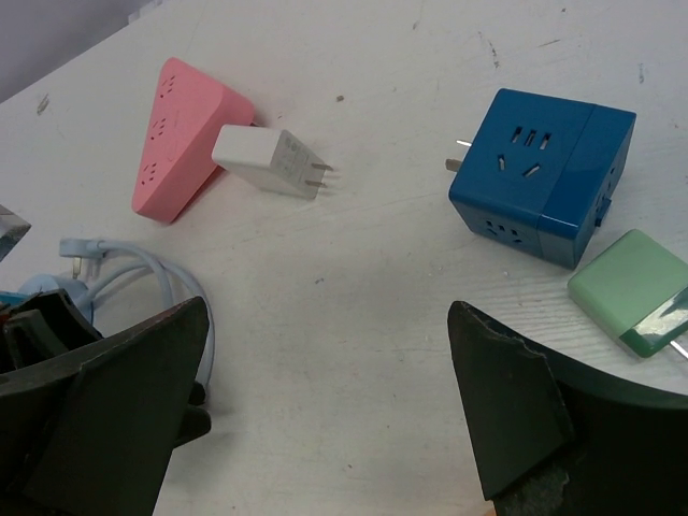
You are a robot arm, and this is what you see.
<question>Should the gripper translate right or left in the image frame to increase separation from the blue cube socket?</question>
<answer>Left.</answer>
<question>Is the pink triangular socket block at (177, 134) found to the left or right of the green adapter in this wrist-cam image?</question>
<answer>Left.</answer>
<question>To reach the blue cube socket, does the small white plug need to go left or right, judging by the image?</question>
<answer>Right.</answer>
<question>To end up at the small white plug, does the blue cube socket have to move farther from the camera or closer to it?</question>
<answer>Farther.</answer>
